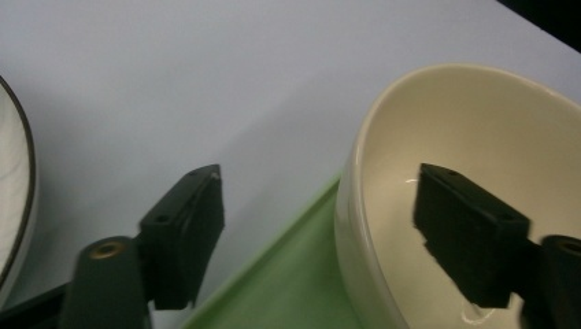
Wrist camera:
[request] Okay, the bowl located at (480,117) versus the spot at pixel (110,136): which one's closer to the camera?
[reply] The bowl located at (480,117)
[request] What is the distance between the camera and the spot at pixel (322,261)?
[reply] About 12.9 cm
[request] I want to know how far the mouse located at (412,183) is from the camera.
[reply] I don't see any mouse in this image.
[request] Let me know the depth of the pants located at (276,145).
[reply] I don't see any pants in this image.
